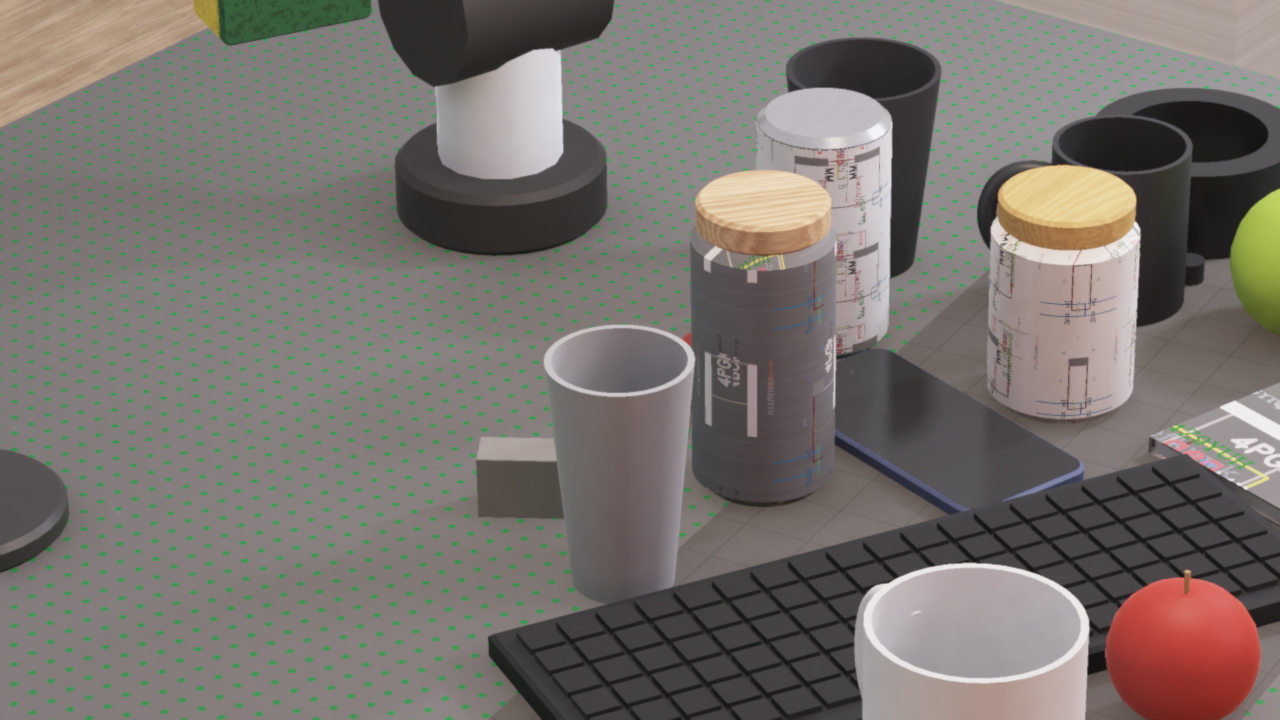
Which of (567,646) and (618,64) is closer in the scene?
(567,646)

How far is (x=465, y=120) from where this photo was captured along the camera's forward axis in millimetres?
2136

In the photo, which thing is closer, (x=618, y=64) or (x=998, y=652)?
(x=998, y=652)

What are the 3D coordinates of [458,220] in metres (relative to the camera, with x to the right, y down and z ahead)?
(-0.094, -0.073, 2.136)

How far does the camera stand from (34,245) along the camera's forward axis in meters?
2.16

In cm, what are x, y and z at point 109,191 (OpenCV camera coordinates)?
(-28.7, -9.1, 222.0)

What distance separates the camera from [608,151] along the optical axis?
2255 mm

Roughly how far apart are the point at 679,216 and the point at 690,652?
459mm

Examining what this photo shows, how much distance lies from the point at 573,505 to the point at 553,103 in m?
0.38

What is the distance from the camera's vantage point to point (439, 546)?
1.89 meters

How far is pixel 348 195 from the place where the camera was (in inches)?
87.07

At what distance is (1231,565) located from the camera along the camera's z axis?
6.000ft

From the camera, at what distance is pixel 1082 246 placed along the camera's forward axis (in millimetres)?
1931

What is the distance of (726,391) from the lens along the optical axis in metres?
1.88

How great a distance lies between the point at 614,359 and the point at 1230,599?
0.30 metres

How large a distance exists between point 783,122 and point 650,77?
35.2cm

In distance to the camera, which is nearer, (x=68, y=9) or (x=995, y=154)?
(x=995, y=154)
